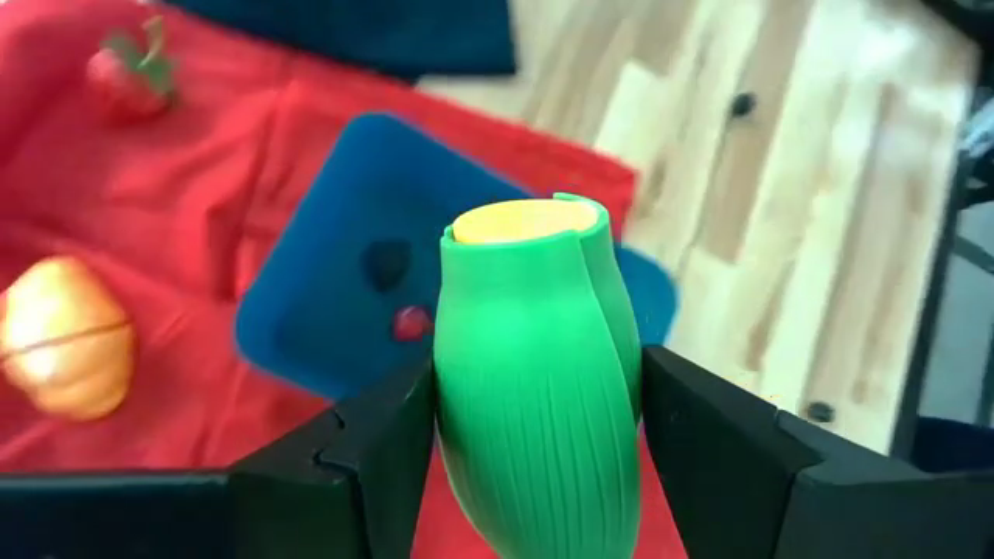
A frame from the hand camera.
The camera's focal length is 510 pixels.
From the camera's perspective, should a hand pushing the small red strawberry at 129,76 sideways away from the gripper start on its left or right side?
Right

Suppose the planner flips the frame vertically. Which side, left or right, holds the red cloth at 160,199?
Left

